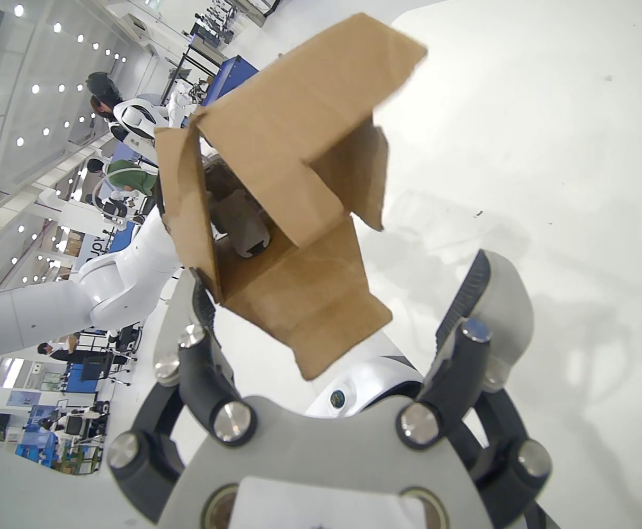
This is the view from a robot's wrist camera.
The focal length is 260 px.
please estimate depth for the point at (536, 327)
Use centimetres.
~25.5 cm
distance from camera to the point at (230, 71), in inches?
~44.6 in
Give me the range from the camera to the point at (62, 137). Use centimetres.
~486.1 cm
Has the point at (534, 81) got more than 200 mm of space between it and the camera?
yes
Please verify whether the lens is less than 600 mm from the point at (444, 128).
yes
